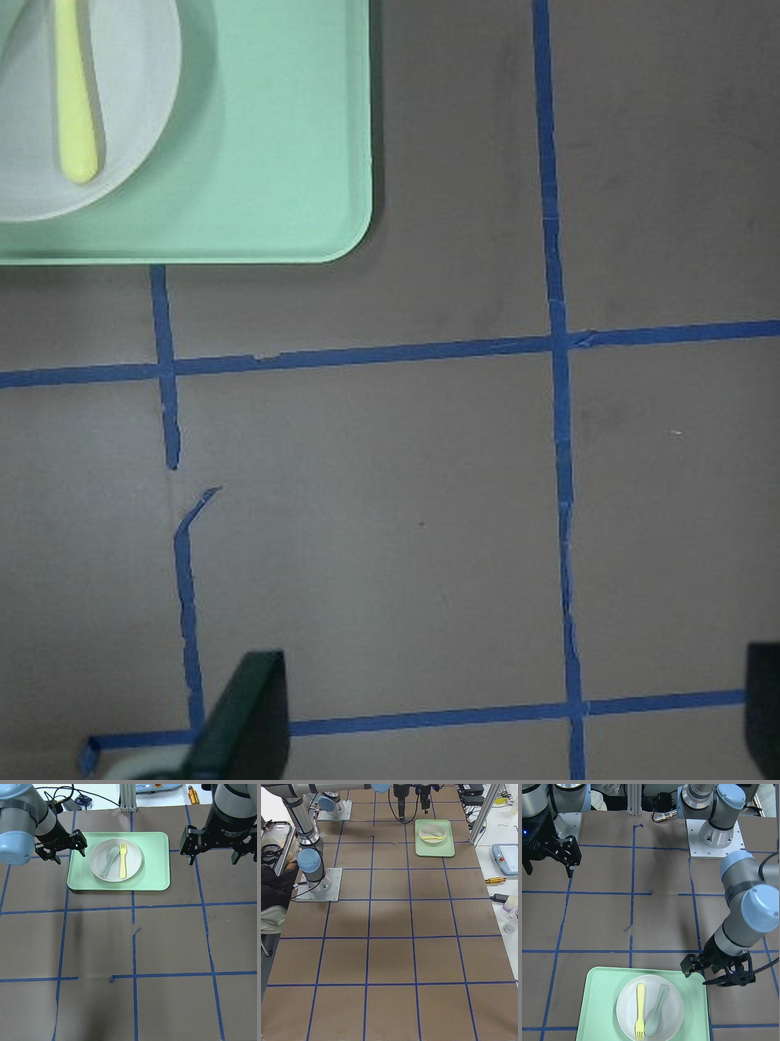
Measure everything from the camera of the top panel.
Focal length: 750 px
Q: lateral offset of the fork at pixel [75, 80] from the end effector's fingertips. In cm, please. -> left 23.8
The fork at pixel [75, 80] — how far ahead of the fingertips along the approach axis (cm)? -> 30.4
